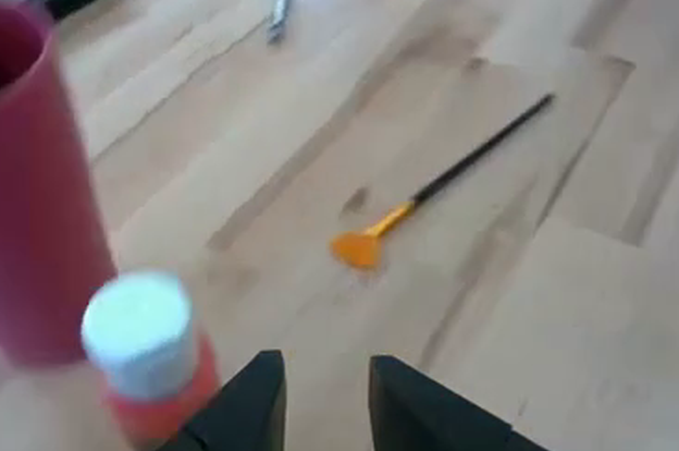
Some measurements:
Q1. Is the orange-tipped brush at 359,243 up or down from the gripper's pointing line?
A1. Down.

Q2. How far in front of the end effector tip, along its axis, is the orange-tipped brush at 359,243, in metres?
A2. 0.182 metres.

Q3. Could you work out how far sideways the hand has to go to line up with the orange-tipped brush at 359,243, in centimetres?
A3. Right 3.2 centimetres.

